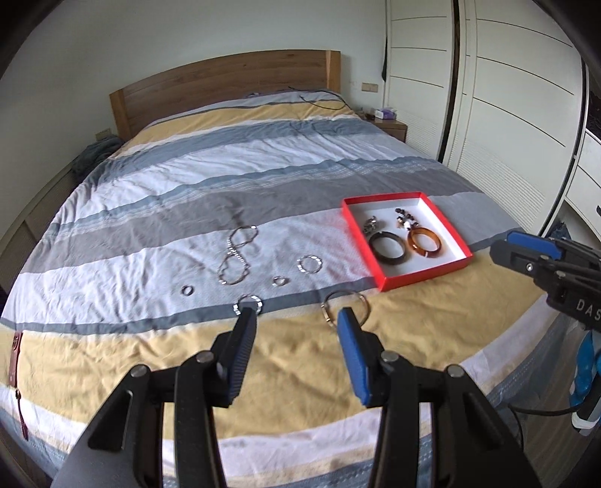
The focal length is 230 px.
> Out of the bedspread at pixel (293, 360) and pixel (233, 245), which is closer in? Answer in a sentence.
Weighing the bedspread at pixel (293, 360) against pixel (233, 245) for camera distance, the nearer is the bedspread at pixel (293, 360).
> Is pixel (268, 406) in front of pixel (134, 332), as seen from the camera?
Yes.
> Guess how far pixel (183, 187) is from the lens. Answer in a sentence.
In this image, the depth of pixel (183, 187) is roughly 60 cm.
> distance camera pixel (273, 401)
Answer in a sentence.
In this image, the depth of pixel (273, 401) is roughly 23 cm.
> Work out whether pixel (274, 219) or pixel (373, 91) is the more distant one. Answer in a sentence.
Of the two, pixel (274, 219) and pixel (373, 91), the farther is pixel (373, 91).
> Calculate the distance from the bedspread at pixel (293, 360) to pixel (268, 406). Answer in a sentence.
A straight line from the bedspread at pixel (293, 360) to pixel (268, 406) would be 7 cm long.
